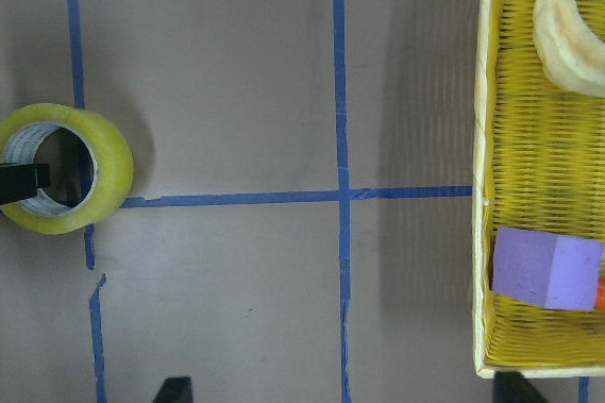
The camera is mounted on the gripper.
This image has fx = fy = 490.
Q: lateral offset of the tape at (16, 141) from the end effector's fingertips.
Left by 25.6 cm
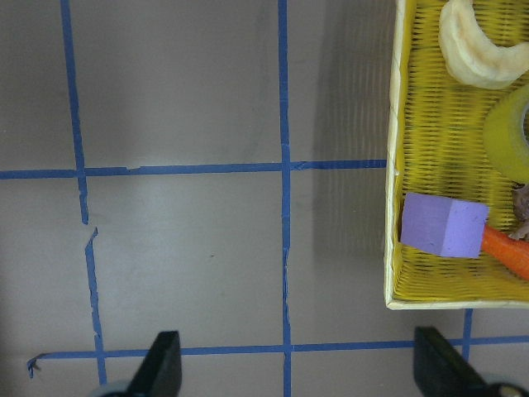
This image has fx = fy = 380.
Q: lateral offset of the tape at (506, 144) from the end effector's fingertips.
Right by 23.9 cm
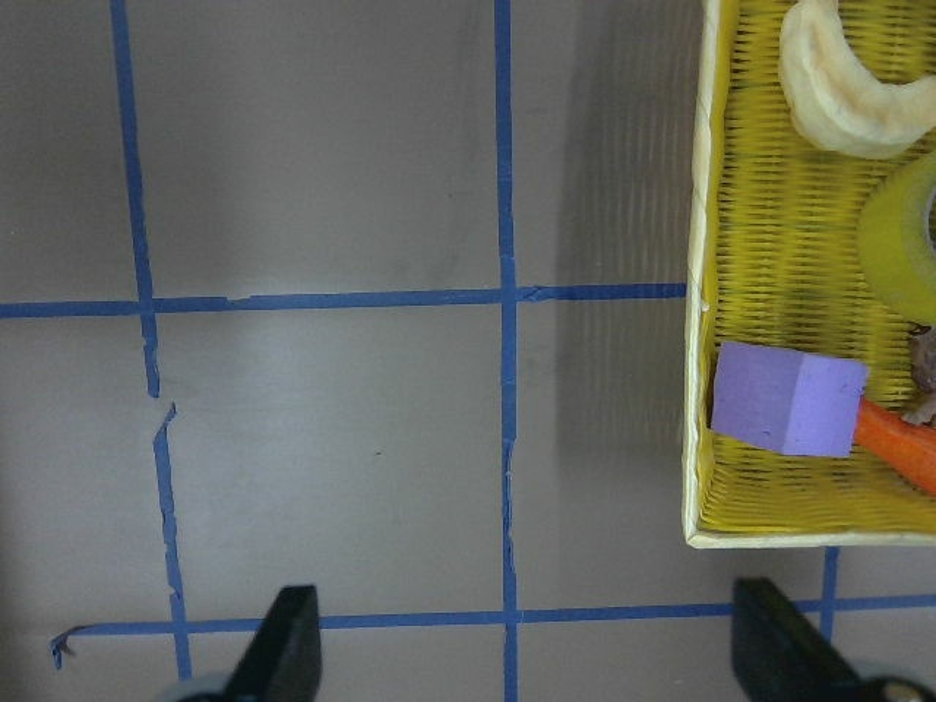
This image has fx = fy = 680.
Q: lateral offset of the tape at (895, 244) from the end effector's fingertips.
Right by 24.1 cm
